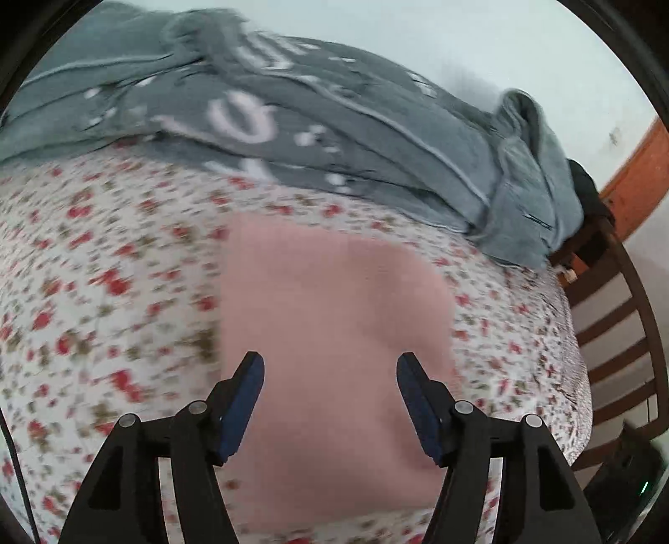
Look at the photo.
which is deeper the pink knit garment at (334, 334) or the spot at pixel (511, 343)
The spot at pixel (511, 343)
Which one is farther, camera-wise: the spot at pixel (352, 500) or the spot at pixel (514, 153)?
The spot at pixel (514, 153)
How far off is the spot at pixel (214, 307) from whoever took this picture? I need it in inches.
Roughly 9.0 inches
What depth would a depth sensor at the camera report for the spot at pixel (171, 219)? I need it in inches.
Roughly 10.3 inches
